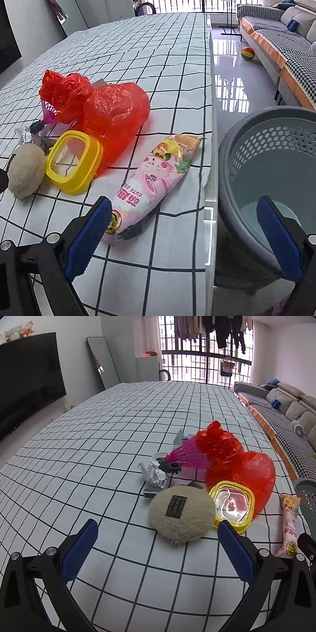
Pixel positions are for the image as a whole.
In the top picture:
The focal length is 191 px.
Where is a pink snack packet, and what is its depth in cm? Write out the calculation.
Pixel: (152, 184)
Edge pixels: (133, 172), (164, 197)
Size in pixels = sqrt((164 - 133)**2 + (197 - 172)**2) = 40 px
Physical size ~ 3.2 cm
Distance from the camera = focal length * physical size / size in pixels = 191 * 3.2 / 40 = 15.3 cm
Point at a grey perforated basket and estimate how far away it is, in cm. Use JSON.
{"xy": [307, 138], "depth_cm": 29.4}
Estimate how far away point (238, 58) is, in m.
2.047
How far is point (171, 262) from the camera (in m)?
0.125
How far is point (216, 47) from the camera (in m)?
2.328
